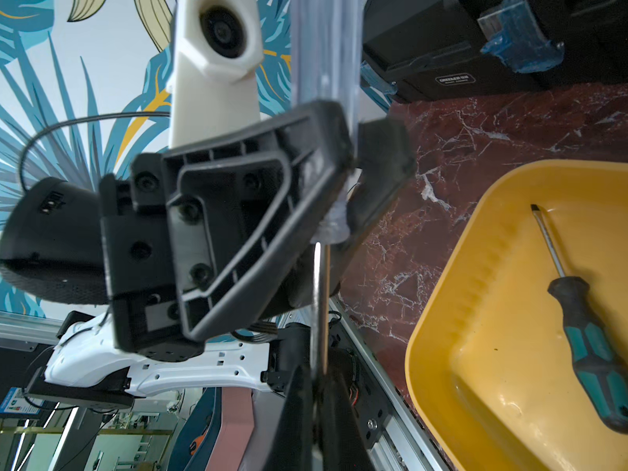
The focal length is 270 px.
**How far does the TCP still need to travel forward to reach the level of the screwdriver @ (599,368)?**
0.066 m

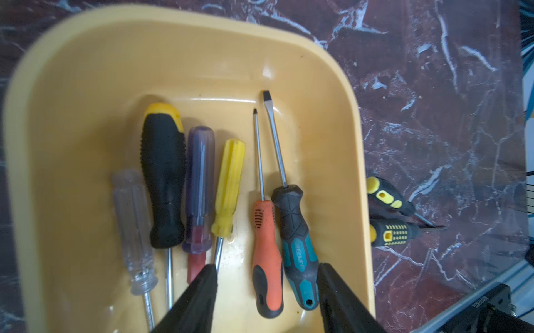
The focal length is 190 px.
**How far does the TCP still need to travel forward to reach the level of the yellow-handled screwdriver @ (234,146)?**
0.069 m

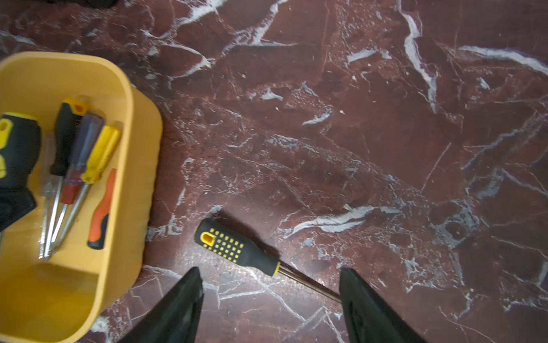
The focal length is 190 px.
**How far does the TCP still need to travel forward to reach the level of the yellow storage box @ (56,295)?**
0.066 m

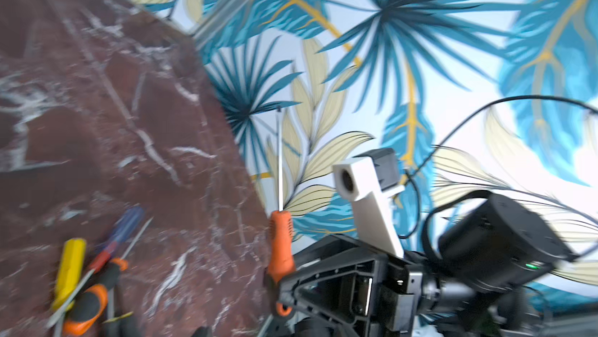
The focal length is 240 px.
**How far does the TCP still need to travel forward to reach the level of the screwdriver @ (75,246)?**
0.153 m

